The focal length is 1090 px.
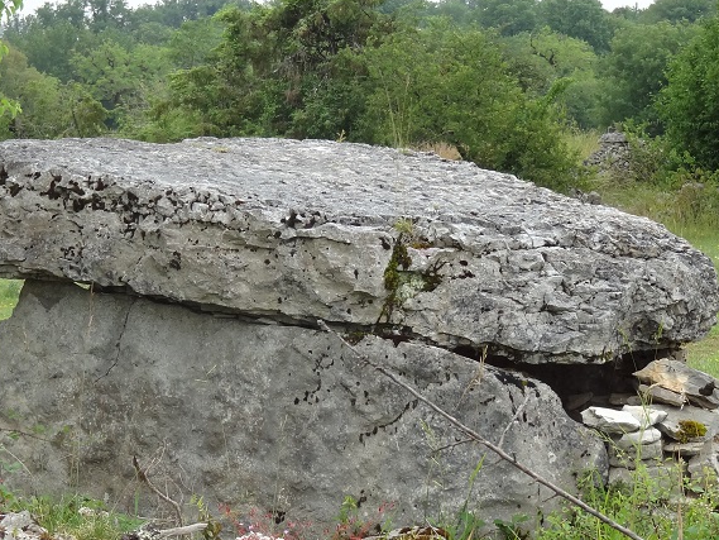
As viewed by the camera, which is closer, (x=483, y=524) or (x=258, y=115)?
(x=483, y=524)

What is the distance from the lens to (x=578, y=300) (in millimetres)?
5654

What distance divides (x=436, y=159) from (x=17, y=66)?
4535 centimetres

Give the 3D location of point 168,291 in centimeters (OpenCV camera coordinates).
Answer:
(-101, 11, 575)

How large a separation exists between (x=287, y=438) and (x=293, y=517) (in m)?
0.41

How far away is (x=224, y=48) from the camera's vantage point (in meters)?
22.4

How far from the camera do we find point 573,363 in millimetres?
6166

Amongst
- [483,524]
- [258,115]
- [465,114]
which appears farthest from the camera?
[258,115]

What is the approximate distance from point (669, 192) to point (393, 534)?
14.2 meters

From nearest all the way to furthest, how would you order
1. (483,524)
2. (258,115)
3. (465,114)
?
1. (483,524)
2. (465,114)
3. (258,115)

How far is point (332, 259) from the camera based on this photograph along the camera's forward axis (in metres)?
5.46

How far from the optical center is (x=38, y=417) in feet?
20.5

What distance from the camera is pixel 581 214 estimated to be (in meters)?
6.41

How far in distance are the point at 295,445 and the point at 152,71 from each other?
5545cm

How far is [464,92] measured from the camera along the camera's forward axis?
1740 cm

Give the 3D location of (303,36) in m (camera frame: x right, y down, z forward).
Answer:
(-1.07, -4.51, 21.08)

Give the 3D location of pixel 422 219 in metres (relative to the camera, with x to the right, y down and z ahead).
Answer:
(0.33, -0.26, 5.65)

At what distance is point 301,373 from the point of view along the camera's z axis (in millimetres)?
5643

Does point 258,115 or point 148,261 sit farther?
point 258,115

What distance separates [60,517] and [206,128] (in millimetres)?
16994

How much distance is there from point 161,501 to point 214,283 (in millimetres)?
1221

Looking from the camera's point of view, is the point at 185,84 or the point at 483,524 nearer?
the point at 483,524

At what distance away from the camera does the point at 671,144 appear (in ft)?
66.9
